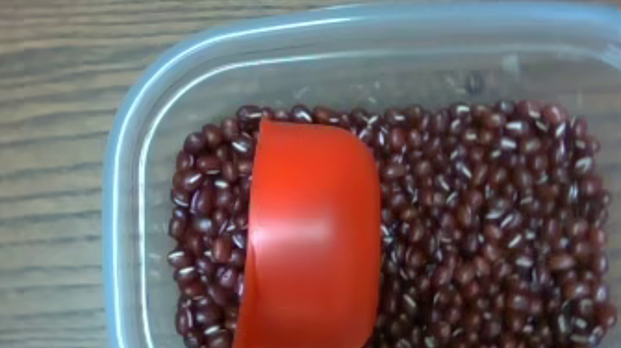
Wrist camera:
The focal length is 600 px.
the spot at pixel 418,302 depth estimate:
192 mm
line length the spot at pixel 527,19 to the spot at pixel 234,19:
113 mm
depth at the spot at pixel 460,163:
202 mm
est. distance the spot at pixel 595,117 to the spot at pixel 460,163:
65 mm
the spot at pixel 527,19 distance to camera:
162 mm
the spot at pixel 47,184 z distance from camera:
222 mm
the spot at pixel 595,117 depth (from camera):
231 mm
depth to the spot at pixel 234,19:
235 mm
